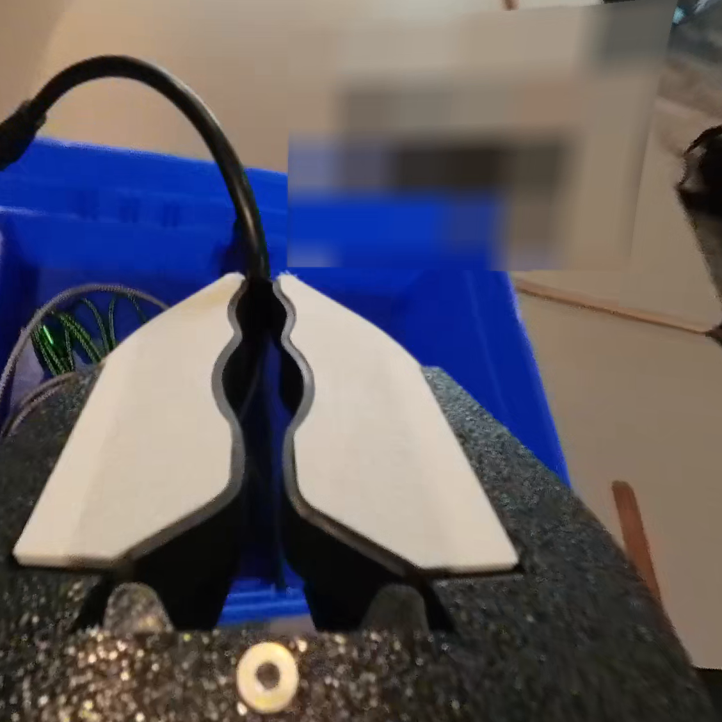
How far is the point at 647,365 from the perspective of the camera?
0.51 m

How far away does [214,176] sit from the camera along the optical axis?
259 millimetres

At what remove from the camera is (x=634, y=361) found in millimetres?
508

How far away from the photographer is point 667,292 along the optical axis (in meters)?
0.55

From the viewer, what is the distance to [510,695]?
5.5cm

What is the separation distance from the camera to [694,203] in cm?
215.5

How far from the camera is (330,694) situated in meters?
0.05

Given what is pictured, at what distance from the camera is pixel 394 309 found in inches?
15.95

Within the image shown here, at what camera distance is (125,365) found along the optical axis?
8.8 centimetres
